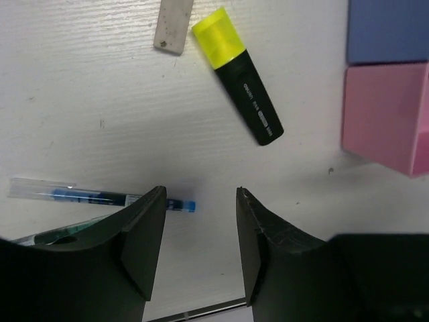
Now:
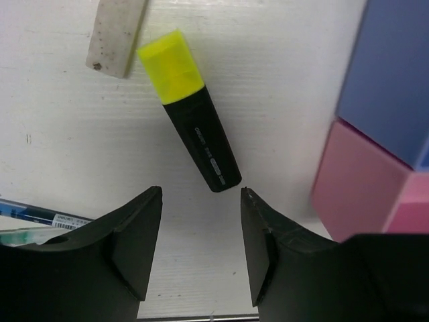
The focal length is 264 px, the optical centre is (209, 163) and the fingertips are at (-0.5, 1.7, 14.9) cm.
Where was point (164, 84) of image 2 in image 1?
[215, 51]
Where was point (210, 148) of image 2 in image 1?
[257, 102]
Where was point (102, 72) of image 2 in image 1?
[166, 49]
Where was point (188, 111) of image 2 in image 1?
[235, 71]
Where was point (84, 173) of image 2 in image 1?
[149, 150]
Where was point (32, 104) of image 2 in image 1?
[106, 91]
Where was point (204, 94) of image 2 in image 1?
[246, 55]
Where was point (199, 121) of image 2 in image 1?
[245, 79]
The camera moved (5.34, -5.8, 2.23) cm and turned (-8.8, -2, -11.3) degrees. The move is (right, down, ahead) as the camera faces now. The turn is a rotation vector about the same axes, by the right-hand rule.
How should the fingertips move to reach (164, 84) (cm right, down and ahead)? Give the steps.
Same point in image 1: (215, 51)
Lens distortion: small
With the camera's turn undone = (215, 51) rotated by (8.8, 2, 11.3) degrees = (253, 4)
Disparity in x = 253 - 164 = 89 px
Pixels from centre = 253 - 209 = 44 px
Depth = (focal length * move right - pixels from centre * move ahead) / disparity = (264 * 5.34 - 44 * 2.23) / 89 = (1409.76 - 98.12) / 89 = 1311.64 / 89 = 14.7 cm
Right of the camera = (x - centre x) * depth / focal length = (164 - 209) * 14.7 / 264 = -2.5 cm
Down from the camera = (y - centre y) * depth / focal length = (84 - 163) * 14.7 / 264 = -4.4 cm
Offset = (right, down, depth) - fingertips = (-2.5, -4.4, 14.7) - (-0.5, 1.7, 14.9) = (-2.0, -6.1, -0.2) cm
Would closing now pinch that exact spot? no
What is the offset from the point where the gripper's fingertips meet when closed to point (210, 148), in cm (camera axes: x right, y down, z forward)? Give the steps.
Same point in image 1: (257, 102)
Lens distortion: small
With the camera's turn undone = (257, 102) rotated by (8.8, 2, 11.3) degrees = (285, 69)
Disparity in y = 69 - 148 = -79 px
Pixels from centre = 69 - 163 = -94 px
Depth = (focal length * move down - pixels from centre * move ahead) / disparity = (264 * (-5.8) - (-94) * 2.23) / (-79) = (-1531.2 - (-209.62)) / (-79) = -1321.58 / (-79) = 16.7 cm
Right of the camera = (x - centre x) * depth / focal length = (210 - 209) * 16.7 / 264 = 0.1 cm
Down from the camera = (y - centre y) * depth / focal length = (148 - 163) * 16.7 / 264 = -0.9 cm
Offset = (right, down, depth) - fingertips = (0.1, -0.9, 16.7) - (-0.5, 1.7, 14.9) = (0.6, -2.6, 1.8) cm
Would closing now pinch that exact spot? no
